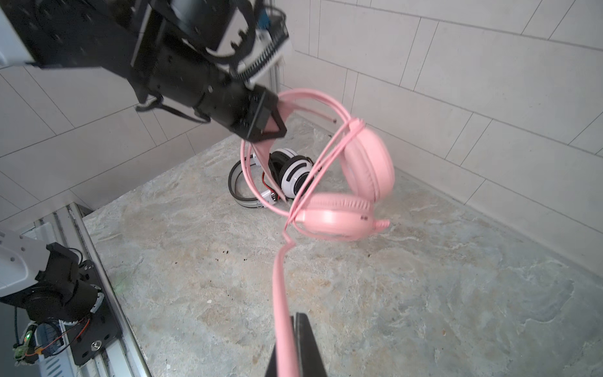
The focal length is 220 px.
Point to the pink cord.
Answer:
(280,280)

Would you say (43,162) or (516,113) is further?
(43,162)

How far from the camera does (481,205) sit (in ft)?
1.899

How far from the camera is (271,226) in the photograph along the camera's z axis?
0.535 metres

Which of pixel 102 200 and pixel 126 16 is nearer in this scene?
pixel 126 16

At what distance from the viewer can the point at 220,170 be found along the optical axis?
0.663m

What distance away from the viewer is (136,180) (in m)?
0.668

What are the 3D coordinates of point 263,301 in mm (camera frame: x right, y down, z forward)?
(-77, 211, 421)

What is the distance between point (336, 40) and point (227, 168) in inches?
18.20

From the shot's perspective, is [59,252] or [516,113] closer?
[59,252]

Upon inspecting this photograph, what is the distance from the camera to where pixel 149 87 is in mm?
212

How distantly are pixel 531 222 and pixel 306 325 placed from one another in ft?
2.256

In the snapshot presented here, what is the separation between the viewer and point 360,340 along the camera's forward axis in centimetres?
37.9

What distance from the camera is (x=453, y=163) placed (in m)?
0.579

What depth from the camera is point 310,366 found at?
61mm

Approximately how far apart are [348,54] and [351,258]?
516 millimetres

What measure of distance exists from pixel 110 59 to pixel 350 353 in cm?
47.8

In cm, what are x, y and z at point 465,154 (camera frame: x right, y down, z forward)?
(39.6, -7.5, 55.1)
